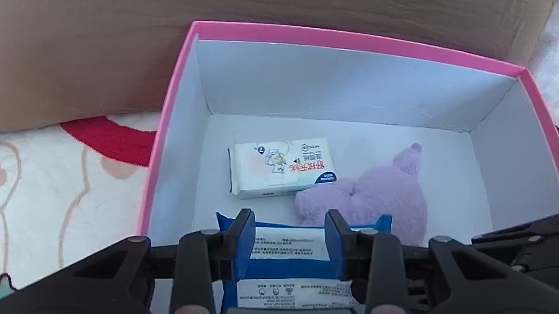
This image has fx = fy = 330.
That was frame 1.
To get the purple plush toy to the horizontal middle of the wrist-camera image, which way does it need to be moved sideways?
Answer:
Left
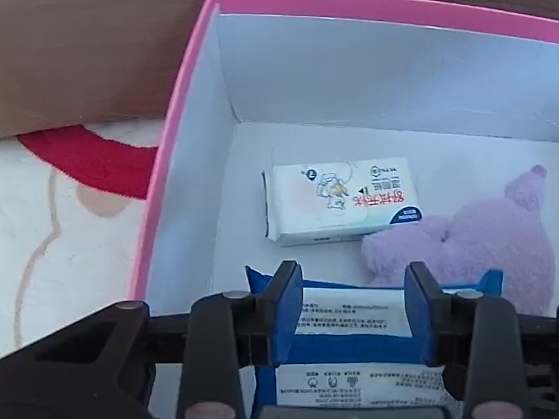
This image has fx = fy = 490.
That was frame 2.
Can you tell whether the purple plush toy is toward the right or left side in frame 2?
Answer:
Right
